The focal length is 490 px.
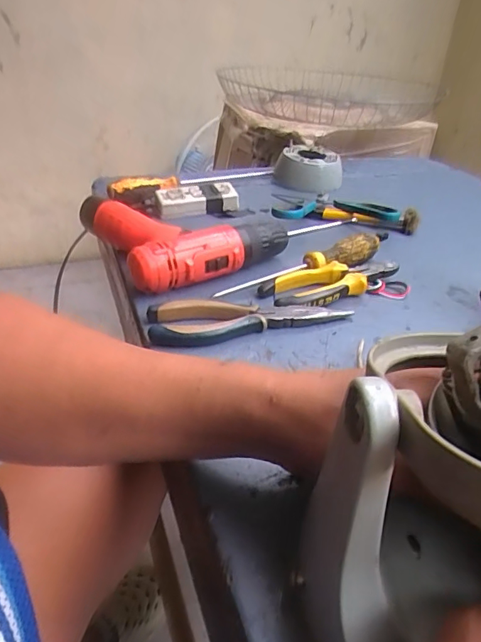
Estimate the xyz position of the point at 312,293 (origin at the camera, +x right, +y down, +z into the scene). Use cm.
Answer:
(7.0, -2.7, 47.6)

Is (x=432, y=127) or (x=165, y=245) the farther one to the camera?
(x=432, y=127)

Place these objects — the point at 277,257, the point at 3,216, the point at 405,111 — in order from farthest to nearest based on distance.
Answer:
the point at 3,216
the point at 405,111
the point at 277,257

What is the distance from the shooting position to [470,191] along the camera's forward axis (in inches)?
33.00

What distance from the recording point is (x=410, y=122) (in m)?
0.967

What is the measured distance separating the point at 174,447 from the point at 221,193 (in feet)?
1.556

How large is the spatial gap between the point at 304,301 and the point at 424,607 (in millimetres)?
289

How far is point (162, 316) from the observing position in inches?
17.94

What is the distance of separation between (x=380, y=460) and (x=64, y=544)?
1.125ft

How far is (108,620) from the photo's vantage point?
756 mm

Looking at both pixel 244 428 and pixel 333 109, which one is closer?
pixel 244 428

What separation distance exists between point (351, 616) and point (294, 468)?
0.087 meters

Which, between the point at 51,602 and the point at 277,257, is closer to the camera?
the point at 51,602

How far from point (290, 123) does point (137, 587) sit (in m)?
0.963

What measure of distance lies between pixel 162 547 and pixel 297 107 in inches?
35.23

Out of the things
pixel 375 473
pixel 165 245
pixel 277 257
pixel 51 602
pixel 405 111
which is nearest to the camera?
pixel 375 473

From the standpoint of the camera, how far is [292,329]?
452mm

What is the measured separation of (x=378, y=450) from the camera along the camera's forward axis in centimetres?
16.5

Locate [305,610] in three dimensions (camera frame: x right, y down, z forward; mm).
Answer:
(32, 143, 240)

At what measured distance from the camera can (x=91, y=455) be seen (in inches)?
11.78

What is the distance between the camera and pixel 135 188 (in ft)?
2.360

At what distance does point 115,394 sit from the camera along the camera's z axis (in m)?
0.276

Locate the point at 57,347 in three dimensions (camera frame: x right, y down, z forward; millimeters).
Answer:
(-108, 16, 289)
